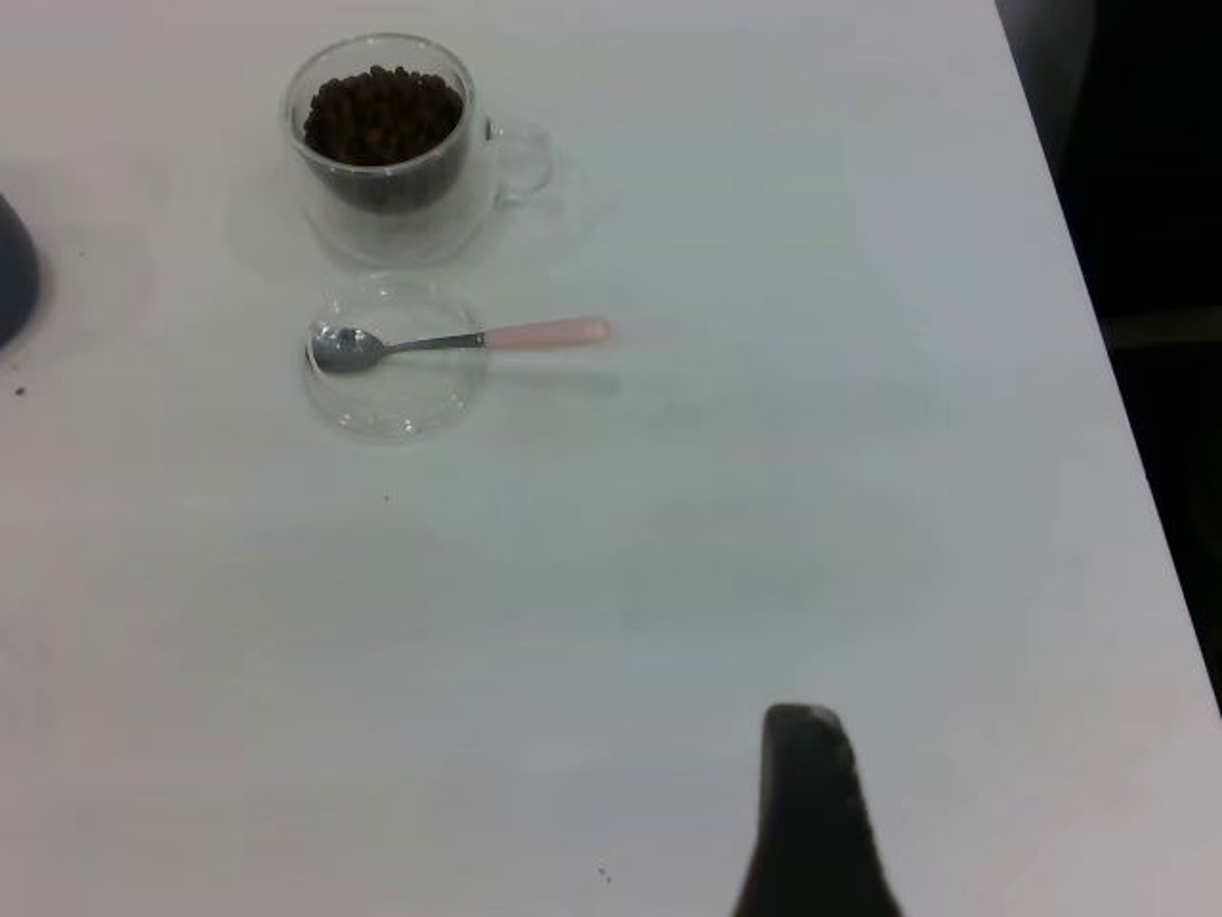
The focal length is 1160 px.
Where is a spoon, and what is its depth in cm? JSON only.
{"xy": [340, 348], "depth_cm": 55.2}
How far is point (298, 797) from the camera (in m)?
0.454
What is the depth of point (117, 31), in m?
0.655
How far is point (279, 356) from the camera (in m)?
0.552
